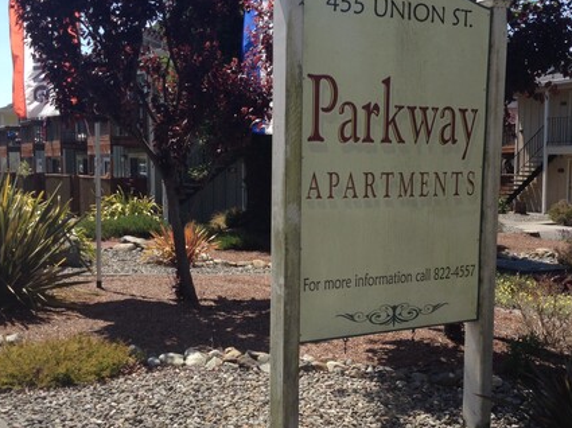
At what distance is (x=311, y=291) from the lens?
184 inches

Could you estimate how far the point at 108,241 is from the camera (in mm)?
18499

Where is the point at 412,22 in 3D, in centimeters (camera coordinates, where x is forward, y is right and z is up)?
(503, 78, 119)

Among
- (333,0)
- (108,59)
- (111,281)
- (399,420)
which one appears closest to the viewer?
(333,0)

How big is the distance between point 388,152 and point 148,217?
1545cm

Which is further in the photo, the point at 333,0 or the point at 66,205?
the point at 66,205

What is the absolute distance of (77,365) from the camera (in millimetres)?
6798

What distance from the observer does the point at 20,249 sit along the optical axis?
32.5 ft

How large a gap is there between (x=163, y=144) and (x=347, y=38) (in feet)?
19.5

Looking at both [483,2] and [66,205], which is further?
[66,205]

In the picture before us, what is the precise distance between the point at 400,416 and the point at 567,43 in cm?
457

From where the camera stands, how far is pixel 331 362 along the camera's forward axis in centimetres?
705

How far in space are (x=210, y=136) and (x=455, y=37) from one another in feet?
19.7

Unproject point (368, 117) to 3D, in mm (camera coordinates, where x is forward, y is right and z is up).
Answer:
(4861, 492, 576)

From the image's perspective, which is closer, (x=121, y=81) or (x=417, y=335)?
(x=417, y=335)

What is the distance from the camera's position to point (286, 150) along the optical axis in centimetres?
454

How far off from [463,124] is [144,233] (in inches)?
584

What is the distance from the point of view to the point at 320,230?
15.4ft

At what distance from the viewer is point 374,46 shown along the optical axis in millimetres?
4867

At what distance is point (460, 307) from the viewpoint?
535cm

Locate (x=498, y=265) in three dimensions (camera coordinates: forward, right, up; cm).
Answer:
(1503, 396, -96)

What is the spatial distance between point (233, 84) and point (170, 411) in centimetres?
517

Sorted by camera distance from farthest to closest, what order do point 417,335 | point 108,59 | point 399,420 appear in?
point 108,59, point 417,335, point 399,420
